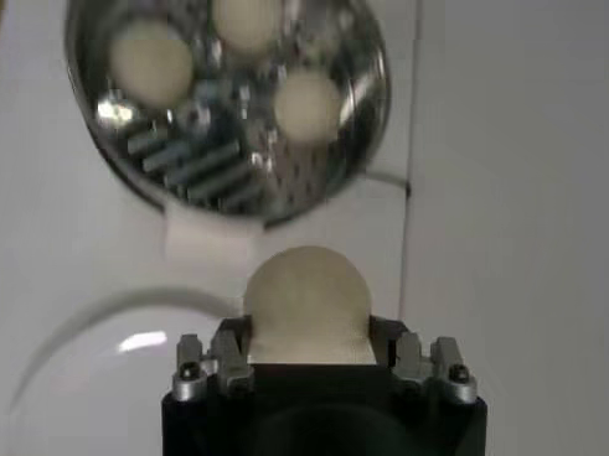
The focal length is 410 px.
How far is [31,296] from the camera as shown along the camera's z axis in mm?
462

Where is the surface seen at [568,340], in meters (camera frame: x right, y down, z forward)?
(0.452, 0.192, 0.704)

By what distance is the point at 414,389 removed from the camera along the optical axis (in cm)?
14.9

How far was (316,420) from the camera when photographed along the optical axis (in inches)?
5.28

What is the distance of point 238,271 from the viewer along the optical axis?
54.6cm

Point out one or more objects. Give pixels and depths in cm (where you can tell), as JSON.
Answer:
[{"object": "steamer", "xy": [227, 100], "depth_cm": 42.2}, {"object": "baozi", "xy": [308, 300]}]

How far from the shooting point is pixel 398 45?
0.69 m

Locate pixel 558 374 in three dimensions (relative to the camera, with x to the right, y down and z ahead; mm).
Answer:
(424, 245, 685)

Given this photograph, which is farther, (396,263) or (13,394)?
(396,263)

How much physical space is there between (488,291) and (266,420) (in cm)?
61.3

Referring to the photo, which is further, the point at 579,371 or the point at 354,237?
the point at 579,371

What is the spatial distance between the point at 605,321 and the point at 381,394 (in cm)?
78.3

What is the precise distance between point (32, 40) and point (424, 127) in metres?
0.57

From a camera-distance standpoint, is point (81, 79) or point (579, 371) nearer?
point (81, 79)

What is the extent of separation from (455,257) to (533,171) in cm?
23.7

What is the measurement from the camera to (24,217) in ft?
1.55

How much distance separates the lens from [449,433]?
131 millimetres

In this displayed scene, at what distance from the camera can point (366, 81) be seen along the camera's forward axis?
1.377 ft
